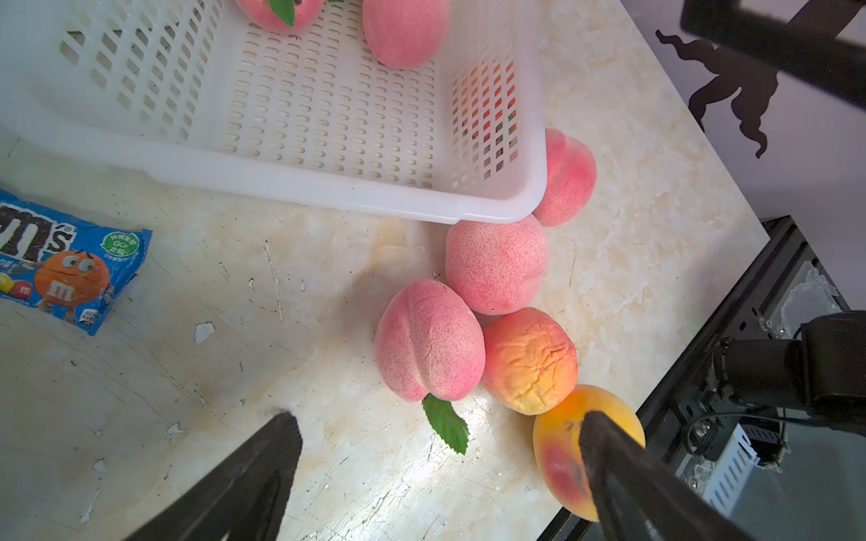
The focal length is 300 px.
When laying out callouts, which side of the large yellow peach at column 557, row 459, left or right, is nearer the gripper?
left
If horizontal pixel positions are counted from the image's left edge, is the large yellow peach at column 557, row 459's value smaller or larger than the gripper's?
larger
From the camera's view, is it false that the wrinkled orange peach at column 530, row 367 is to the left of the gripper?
yes
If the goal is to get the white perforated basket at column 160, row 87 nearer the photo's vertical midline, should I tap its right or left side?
left
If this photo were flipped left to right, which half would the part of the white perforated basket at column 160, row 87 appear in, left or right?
right
